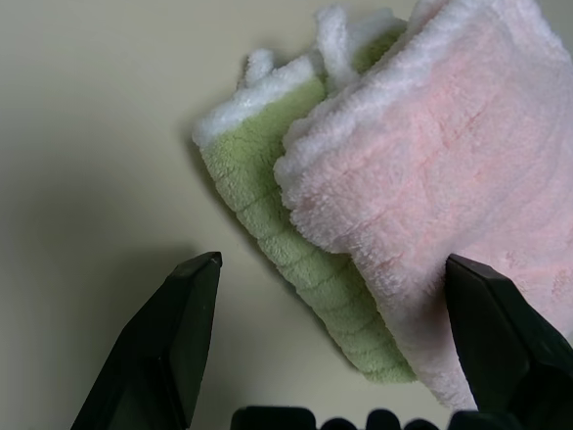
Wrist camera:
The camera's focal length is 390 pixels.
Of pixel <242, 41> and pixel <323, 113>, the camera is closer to pixel <323, 113>.
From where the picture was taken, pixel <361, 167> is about 10.7 cm away.
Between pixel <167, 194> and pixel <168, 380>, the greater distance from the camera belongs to pixel <167, 194>.
